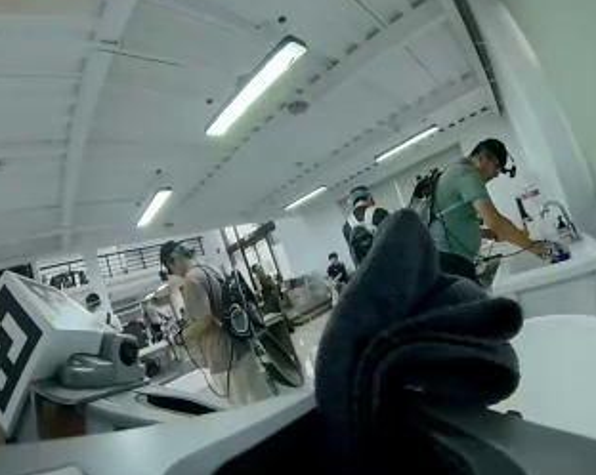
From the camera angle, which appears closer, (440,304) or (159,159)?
(440,304)

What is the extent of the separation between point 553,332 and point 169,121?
3229mm

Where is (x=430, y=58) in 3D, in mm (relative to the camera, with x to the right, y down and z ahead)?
(1391, -2033, 2696)

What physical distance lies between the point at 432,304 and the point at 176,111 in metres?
3.002

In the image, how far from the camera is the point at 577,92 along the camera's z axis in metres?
0.849

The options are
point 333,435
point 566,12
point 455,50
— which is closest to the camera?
point 333,435

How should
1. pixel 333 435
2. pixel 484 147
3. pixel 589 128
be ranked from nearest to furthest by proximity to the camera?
pixel 333 435 < pixel 589 128 < pixel 484 147

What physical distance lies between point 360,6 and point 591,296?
7.951 ft

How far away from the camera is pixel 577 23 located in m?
0.553

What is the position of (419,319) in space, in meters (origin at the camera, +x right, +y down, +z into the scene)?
(0.038, 0.026, 0.084)

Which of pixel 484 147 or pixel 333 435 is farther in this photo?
pixel 484 147

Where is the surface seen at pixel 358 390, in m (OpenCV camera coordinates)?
(0.017, 0.046, 0.078)

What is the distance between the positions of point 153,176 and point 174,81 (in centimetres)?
176.8

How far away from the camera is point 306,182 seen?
189.98 inches

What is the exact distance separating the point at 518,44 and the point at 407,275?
225.0 centimetres

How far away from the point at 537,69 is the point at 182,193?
14.983ft

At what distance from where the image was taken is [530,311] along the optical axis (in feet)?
3.174

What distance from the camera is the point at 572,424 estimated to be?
554mm

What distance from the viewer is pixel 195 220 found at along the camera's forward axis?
4.723 meters

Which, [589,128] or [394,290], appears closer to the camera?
[394,290]

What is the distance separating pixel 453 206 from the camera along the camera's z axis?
4.474 ft

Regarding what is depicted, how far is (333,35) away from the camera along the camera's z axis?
84.04 inches

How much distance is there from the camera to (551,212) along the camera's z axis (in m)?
1.211
